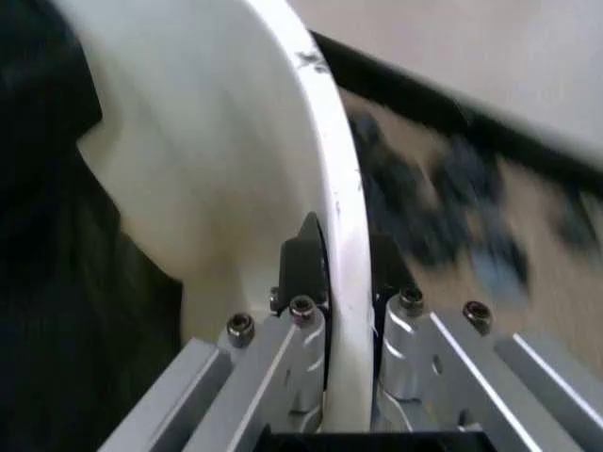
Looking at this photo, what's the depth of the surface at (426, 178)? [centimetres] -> Looks like 39.3 centimetres.
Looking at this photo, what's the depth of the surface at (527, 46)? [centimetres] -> Looks like 28.6 centimetres.
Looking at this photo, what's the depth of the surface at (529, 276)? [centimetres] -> Looks like 35.5 centimetres.
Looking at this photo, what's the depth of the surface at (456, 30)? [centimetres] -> Looks like 31.0 centimetres.
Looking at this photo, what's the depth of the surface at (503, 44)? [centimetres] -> Looks like 29.5 centimetres.
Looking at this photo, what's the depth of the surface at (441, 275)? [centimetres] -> Looks like 35.9 centimetres.
